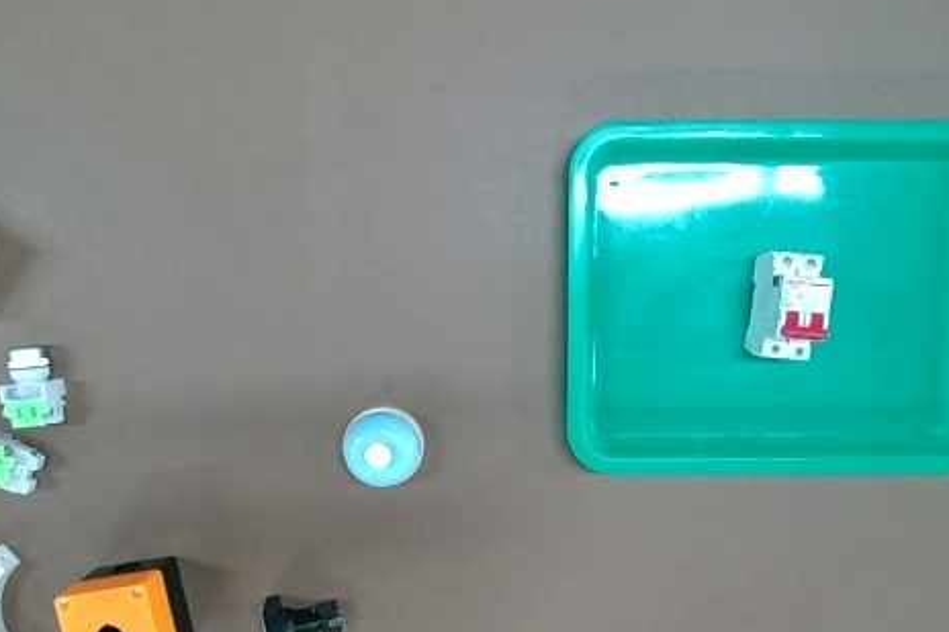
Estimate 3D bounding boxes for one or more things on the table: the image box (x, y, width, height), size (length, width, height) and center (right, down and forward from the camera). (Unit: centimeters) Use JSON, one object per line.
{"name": "blue white round button", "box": [342, 407, 83, 80], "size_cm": [5.8, 5.8, 4.0], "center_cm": [-6.9, 10.1, 61.4]}

